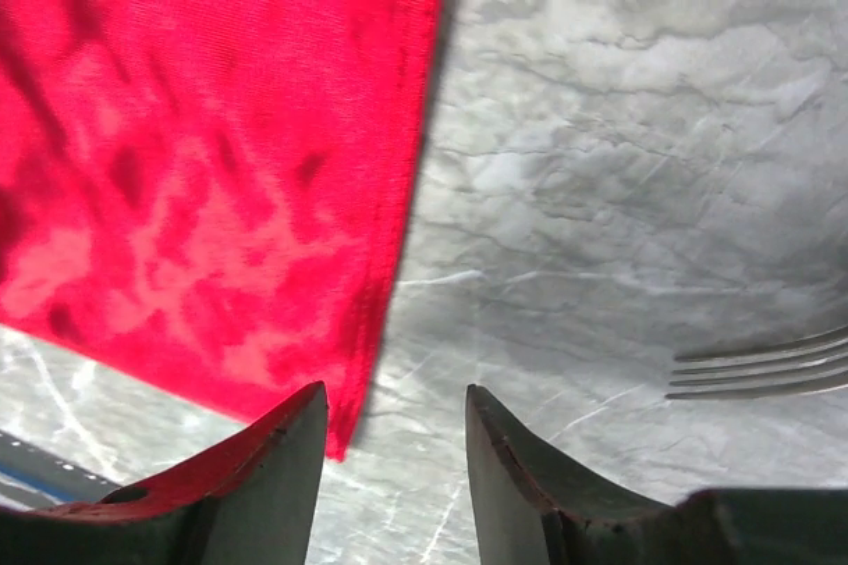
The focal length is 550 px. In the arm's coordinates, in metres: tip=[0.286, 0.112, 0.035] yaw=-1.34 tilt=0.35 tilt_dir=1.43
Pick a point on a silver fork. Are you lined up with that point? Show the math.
Silver fork: at (809, 365)
Going straight down, the gripper lands at: (422, 339)
Gap right in the image ≈ 0.096 m
Gap up in the image ≈ 0.022 m, after correcting for the viewing angle (in raw pixels, the point is below the landing spot)
Image right, in the arm's axes = (cos(yaw), sin(yaw)) = (cos(-1.34), sin(-1.34)) = (0.229, -0.973)
Image up, in the arm's axes = (-sin(yaw), cos(yaw)) = (0.973, 0.229)
Move = gap right * image right + gap up * image up = 0.096 * (0.229, -0.973) + 0.022 * (0.973, 0.229) = (0.043, -0.088) m
Target = tip + move = (0.286, 0.112) + (0.043, -0.088) = (0.329, 0.024) m
Distance to move = sqrt(0.043^2 + (-0.088)^2) = 0.098 m
Lined up (within 0.02 m)? 0.098 >= 0.02, so no
